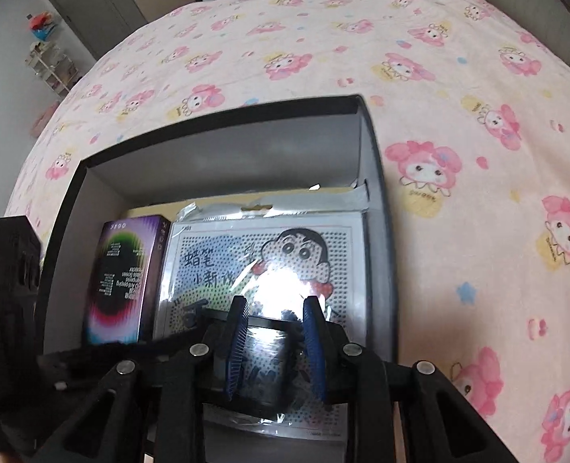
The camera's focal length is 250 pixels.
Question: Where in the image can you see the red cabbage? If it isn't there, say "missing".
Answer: missing

Question: Where in the image do you see the pink cartoon-print bedsheet, and how far from the camera (in mm)? If it isn't there, say "missing".
Answer: (458, 124), 221mm

